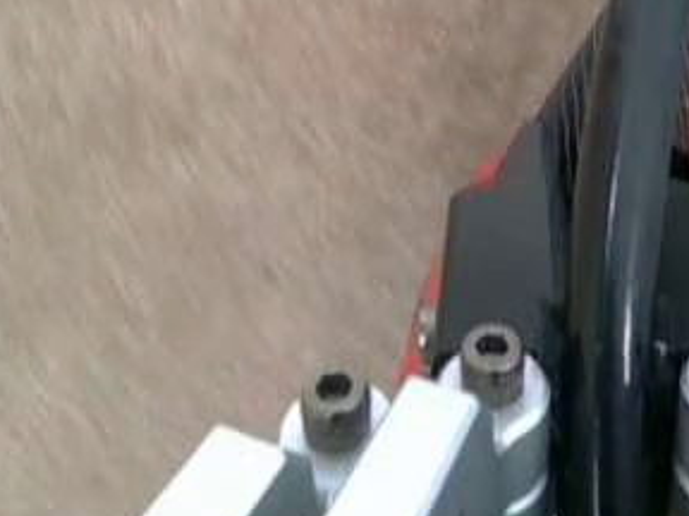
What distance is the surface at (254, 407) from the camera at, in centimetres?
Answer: 38.3 centimetres.
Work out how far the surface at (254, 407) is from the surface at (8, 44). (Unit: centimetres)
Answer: 17.0 centimetres.
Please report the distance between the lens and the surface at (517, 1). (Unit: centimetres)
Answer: 40.5 centimetres.
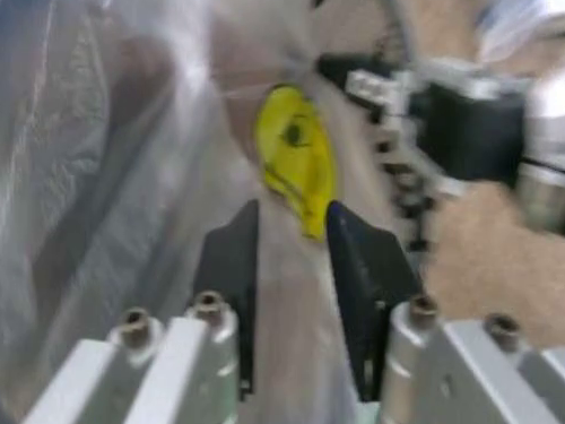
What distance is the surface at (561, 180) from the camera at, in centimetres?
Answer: 14.9 centimetres.
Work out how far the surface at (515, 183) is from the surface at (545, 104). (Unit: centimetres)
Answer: 2.6 centimetres.
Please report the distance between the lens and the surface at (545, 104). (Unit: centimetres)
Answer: 15.2 centimetres.
